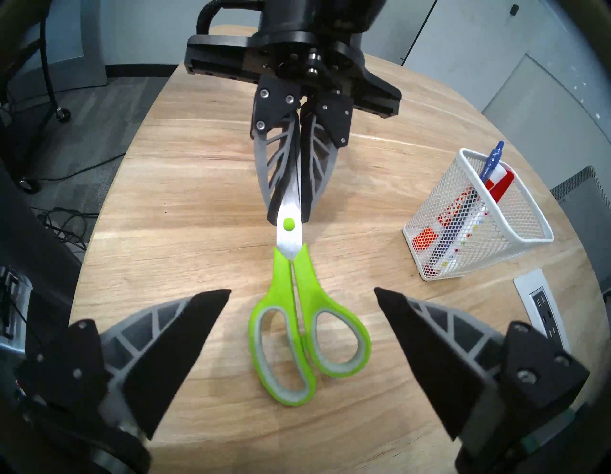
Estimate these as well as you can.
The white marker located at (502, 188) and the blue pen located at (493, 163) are 3.7 centimeters apart.
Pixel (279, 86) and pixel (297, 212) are 7.7 centimeters apart.
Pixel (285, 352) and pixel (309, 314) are 4.7 centimeters apart.
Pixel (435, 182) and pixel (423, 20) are 214.0 centimeters apart.
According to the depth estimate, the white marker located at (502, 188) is 20.7 centimeters from the camera.
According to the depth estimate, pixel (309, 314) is 14.3 centimeters from the camera.
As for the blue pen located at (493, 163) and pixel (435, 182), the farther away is pixel (435, 182).
